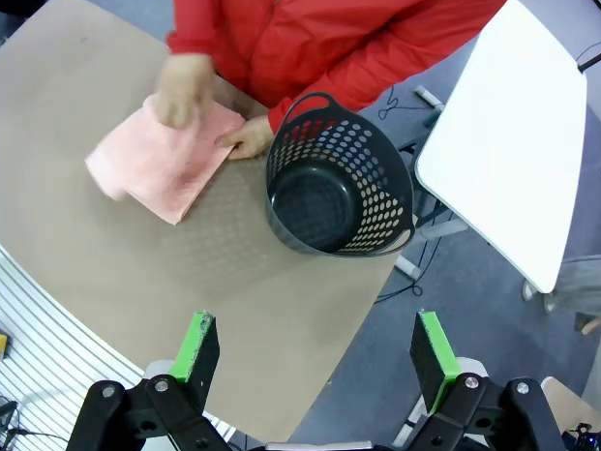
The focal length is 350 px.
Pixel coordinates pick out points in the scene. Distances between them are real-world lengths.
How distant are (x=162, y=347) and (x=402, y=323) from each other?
1310mm

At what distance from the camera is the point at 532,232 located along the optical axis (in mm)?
892

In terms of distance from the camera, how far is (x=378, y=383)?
61.68 inches

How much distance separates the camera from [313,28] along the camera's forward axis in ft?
1.69

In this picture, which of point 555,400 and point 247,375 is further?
point 555,400

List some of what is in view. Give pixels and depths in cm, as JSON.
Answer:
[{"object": "towel", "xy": [166, 156], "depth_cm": 61.0}]

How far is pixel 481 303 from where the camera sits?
176.6 cm

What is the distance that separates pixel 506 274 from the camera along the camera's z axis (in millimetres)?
1847

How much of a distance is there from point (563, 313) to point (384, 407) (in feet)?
4.98

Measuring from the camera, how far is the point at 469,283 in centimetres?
177.1

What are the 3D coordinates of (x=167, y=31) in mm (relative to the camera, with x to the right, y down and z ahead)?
(-749, -1098, 1678)

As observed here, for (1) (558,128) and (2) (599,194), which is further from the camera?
(2) (599,194)

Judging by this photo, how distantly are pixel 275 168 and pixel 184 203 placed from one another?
0.628 feet

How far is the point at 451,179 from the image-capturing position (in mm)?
844

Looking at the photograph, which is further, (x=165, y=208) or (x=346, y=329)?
(x=346, y=329)

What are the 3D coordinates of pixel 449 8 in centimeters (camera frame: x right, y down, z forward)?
(21.7, -31.8, 41.1)

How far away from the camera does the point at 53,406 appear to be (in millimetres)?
644

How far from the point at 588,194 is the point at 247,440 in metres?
2.97
